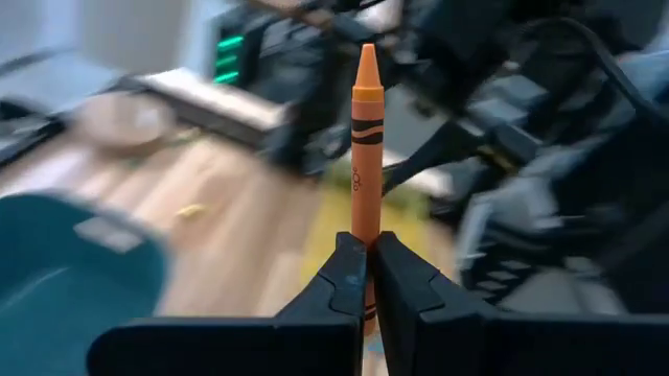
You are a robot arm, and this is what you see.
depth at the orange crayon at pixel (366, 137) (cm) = 9.1
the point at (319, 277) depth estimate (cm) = 7.4
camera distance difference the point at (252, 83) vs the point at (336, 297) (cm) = 227.5
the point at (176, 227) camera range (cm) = 50.5
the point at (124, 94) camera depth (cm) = 64.0
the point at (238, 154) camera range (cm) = 66.9
